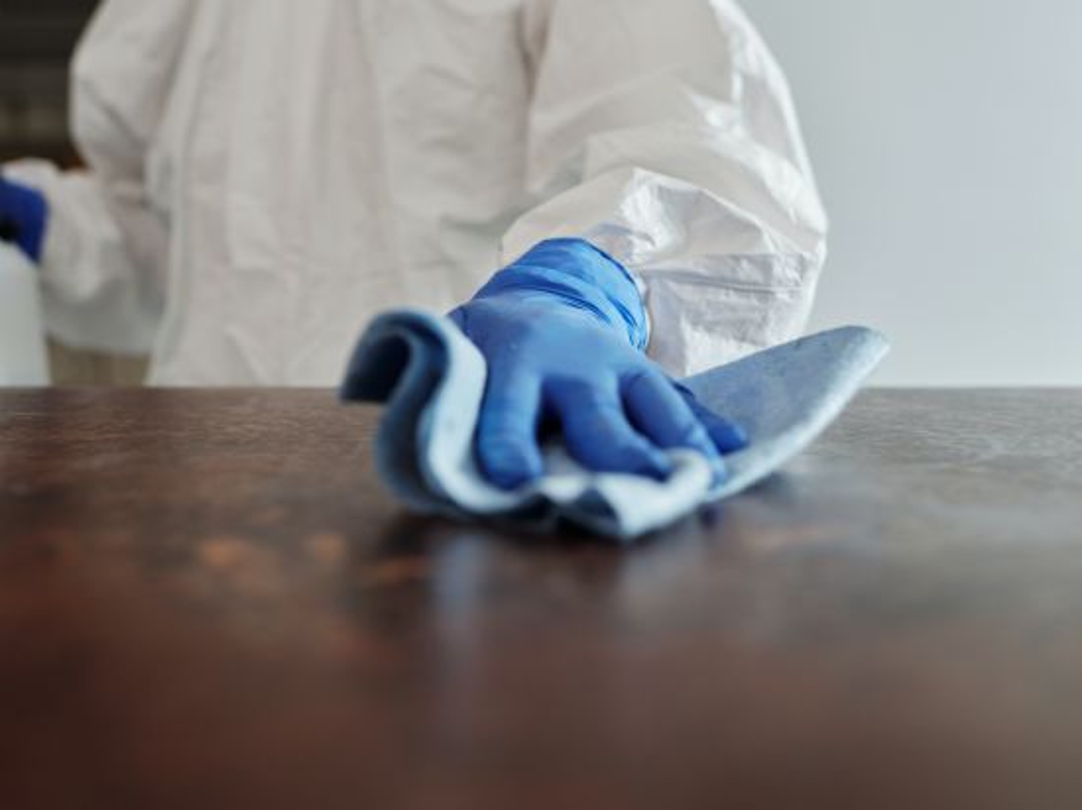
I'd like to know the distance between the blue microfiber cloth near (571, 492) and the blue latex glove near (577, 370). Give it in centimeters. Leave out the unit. 15.1
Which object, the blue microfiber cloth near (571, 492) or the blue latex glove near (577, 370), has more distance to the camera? blue latex glove
